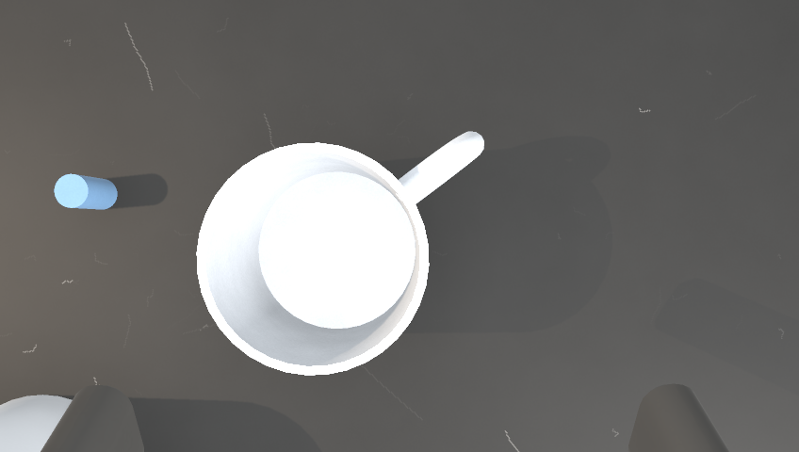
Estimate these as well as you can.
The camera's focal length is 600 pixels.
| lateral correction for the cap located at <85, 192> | left |
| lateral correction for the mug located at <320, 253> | left |
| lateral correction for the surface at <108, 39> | left |
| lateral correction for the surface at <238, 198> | left |
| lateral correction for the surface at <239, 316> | left |
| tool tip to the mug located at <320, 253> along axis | 14.7 cm |
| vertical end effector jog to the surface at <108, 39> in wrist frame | 3.3 cm up |
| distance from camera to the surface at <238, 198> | 21.6 cm |
